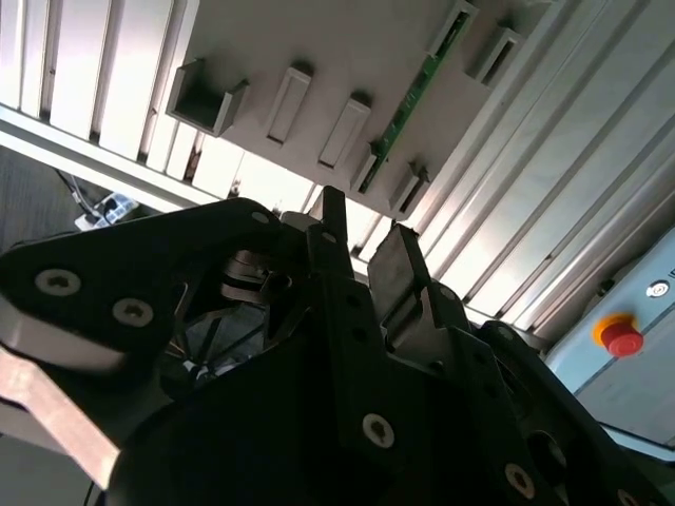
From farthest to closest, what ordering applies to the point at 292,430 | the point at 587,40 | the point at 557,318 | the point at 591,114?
the point at 557,318 > the point at 591,114 > the point at 587,40 > the point at 292,430

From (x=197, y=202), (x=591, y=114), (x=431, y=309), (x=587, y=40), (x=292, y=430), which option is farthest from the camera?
(x=197, y=202)

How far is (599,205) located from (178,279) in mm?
365

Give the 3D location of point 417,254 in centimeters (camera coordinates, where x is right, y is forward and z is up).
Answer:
(2.8, 14.4, -0.2)

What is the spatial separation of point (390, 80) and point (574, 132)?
0.484 ft

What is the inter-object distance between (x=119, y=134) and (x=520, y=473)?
36.1cm

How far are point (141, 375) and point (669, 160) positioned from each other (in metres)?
0.40

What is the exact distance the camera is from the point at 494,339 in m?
0.12

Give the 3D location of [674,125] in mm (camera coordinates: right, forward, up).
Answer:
(254, 310, 93)

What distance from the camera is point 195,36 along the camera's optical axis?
11.35 inches

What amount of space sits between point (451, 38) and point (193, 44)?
176mm

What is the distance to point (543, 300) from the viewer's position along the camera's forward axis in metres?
0.40

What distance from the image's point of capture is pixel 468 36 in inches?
11.04

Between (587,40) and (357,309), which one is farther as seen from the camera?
(587,40)

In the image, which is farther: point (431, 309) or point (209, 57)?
point (209, 57)

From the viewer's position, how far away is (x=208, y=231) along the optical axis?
9.8cm

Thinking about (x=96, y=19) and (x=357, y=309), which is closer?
(x=357, y=309)

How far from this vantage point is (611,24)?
0.28m

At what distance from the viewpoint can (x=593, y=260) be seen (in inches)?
14.81

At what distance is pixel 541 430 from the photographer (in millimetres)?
104

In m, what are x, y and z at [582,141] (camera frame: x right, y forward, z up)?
(0.190, 0.319, 0.083)

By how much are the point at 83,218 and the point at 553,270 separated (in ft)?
4.46

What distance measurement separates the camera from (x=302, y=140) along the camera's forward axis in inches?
12.67
